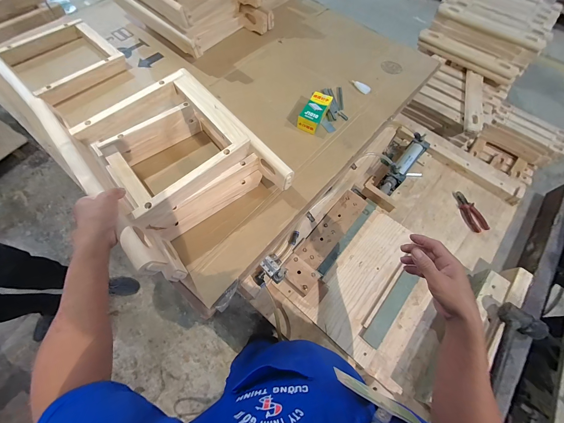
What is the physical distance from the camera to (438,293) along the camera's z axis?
0.410 meters

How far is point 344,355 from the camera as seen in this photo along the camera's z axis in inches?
25.06

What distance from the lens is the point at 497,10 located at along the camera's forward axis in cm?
114.4

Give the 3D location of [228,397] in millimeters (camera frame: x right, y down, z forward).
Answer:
(-63, 216, 279)

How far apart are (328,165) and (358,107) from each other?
275mm

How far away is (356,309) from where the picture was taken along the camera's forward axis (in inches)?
26.85

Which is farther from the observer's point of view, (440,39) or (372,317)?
(440,39)

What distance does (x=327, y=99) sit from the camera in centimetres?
75.1

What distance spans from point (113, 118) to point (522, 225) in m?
1.294

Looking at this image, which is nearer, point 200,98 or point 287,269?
point 200,98

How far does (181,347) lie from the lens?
4.368 ft

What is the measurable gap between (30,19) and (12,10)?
0.120 m

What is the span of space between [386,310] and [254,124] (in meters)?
0.701

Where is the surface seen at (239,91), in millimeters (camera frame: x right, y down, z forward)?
(-148, -421, 839)

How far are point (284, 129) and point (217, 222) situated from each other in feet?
1.220

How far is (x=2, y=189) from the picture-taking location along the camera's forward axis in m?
1.704

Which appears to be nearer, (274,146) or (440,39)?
(274,146)

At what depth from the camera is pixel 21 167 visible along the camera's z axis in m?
1.758

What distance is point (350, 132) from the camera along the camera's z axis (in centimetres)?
76.3

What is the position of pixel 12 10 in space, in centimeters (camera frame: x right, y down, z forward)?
(-134.9, -100.9, 119.8)

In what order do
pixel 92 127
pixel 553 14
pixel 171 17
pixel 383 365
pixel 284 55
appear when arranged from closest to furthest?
pixel 92 127, pixel 383 365, pixel 171 17, pixel 284 55, pixel 553 14

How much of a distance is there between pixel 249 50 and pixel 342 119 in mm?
483

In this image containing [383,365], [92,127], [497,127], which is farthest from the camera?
[497,127]
